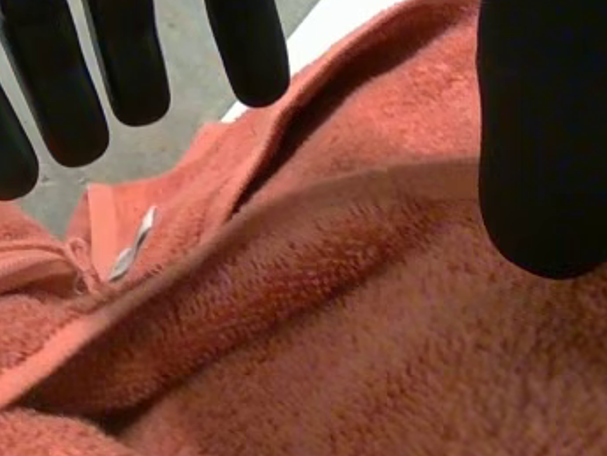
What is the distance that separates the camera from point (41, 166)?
449mm

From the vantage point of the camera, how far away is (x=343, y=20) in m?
0.391

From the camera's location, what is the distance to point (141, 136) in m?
0.468

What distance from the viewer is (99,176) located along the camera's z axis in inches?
18.15
